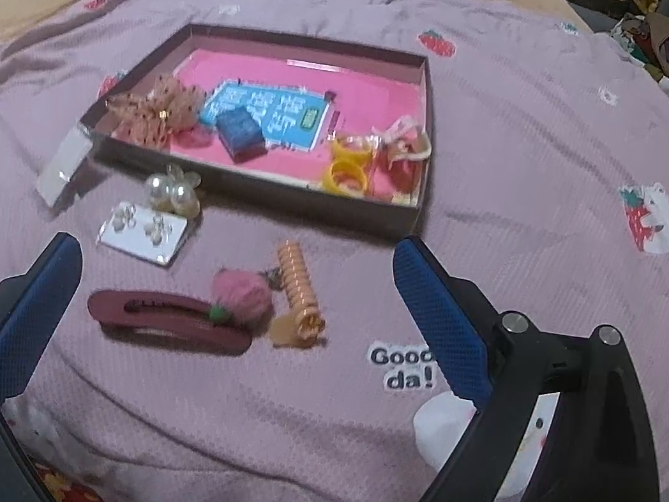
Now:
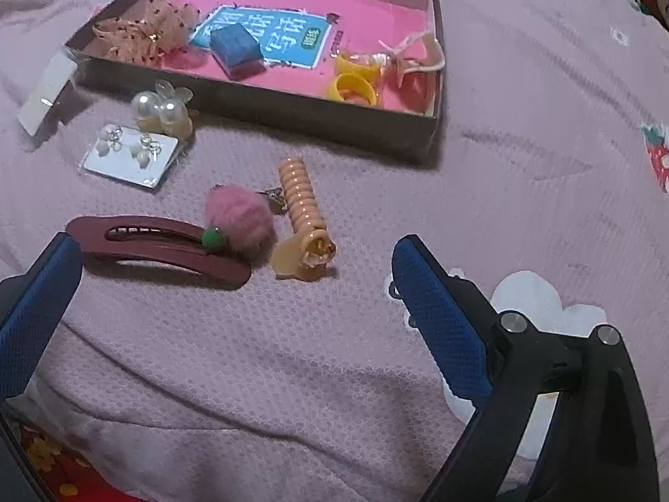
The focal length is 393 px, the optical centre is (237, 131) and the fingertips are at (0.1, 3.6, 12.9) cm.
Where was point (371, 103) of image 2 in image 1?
[362, 187]
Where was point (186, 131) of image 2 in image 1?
[195, 212]
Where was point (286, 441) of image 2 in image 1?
[280, 481]
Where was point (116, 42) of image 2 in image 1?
[128, 120]
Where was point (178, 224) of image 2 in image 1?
[188, 300]
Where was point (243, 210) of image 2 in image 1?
[246, 292]
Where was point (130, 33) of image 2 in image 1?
[141, 111]
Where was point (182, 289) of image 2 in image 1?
[191, 355]
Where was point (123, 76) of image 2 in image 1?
[136, 156]
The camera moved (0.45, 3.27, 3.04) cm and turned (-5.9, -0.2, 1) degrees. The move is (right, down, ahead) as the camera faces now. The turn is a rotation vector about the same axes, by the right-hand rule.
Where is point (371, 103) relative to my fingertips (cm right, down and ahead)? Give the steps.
Match in image 1: (362, 187)
Lens distortion: too large to triangulate
Estimated depth: about 27.8 cm
Right of the camera: about 9.9 cm
Down from the camera: about -2.1 cm
From the fingertips = (right, down, depth) - fingertips = (9.9, -2.1, 27.8) - (0.1, 3.6, 12.9) = (9.8, -5.7, 14.9) cm
Between the fingers? no
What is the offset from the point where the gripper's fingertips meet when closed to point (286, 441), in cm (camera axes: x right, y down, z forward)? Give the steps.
Match in image 1: (280, 481)
Lens distortion: too large to triangulate
Estimated depth: about 15.1 cm
Right of the camera: about 2.4 cm
Down from the camera: about 15.7 cm
From the fingertips = (right, down, depth) - fingertips = (2.4, 15.7, 15.1) - (0.1, 3.6, 12.9) = (2.3, 12.1, 2.2) cm
Between the fingers? no
